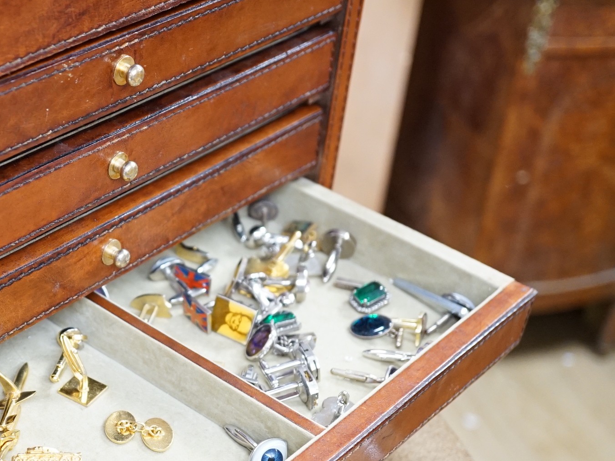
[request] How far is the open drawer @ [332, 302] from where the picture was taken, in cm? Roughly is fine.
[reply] 75 centimetres
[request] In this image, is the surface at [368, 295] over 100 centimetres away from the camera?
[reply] No
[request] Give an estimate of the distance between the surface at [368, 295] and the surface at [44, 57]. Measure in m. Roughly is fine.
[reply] 0.21 metres
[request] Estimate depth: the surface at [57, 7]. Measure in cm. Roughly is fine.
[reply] 60 centimetres
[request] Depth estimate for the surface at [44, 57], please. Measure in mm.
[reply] 606 millimetres
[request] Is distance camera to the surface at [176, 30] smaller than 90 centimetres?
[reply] Yes
